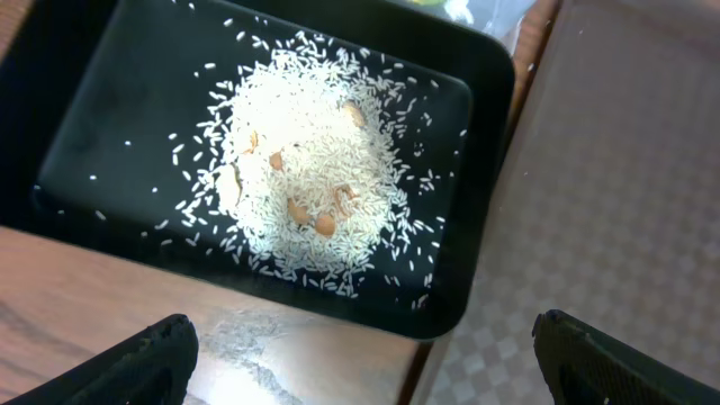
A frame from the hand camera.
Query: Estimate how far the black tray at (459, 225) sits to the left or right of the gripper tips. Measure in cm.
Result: Close to 6 centimetres right.
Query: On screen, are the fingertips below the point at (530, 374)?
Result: No.
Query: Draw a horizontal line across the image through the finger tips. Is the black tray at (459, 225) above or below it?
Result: In the image, the black tray at (459, 225) is above the finger tips.
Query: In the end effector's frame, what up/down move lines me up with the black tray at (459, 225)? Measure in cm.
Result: You'd move 4 centimetres down.
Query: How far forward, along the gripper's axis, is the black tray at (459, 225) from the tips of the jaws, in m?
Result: 0.13 metres in the pointing direction.
